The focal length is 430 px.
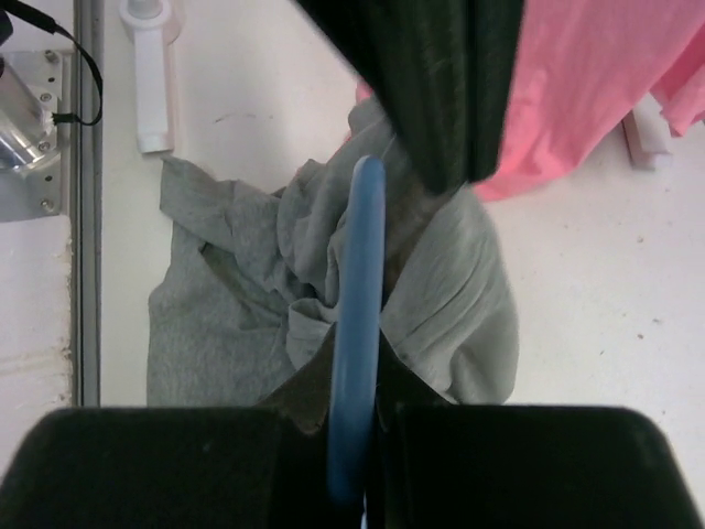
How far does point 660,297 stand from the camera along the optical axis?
0.433 metres

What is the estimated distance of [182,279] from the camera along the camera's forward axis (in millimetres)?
365

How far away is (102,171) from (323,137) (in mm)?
219

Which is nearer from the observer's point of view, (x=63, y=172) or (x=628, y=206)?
(x=63, y=172)

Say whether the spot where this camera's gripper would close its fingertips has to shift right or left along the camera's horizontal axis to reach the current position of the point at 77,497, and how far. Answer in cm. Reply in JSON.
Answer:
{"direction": "left", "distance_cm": 1.8}

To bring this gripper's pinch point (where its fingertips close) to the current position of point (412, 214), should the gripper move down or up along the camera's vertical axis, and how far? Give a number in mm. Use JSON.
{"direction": "up", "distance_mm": 42}

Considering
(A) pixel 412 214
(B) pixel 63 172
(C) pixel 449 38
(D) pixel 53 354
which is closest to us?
(C) pixel 449 38

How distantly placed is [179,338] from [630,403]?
405mm

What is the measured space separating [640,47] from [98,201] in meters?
0.485

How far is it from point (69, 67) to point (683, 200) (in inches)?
26.78

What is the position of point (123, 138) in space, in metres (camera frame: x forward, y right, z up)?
(0.430, -0.235, 0.129)

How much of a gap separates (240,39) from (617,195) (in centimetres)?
46.0

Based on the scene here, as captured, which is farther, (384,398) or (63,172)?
(63,172)

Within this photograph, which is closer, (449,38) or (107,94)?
(449,38)

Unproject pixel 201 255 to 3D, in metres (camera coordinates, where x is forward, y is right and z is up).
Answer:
(0.376, -0.136, 0.011)

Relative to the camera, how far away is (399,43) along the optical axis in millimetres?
82

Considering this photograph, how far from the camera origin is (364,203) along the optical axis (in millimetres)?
88

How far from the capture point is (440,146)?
3.48 inches

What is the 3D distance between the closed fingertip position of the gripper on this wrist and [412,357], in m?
0.024

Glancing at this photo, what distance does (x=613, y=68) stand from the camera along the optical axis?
363 millimetres

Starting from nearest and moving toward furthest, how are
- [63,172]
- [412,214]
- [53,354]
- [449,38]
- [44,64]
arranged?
1. [449,38]
2. [412,214]
3. [53,354]
4. [63,172]
5. [44,64]

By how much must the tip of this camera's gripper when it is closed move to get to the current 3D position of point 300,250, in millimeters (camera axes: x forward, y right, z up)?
(184, -42, 36)

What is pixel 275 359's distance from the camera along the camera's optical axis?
0.362 m

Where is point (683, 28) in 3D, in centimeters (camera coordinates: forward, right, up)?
(31.4, 23.8, 17.5)

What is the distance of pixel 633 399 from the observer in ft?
1.285

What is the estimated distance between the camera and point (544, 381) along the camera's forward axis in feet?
1.272

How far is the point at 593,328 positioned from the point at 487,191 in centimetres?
16.8
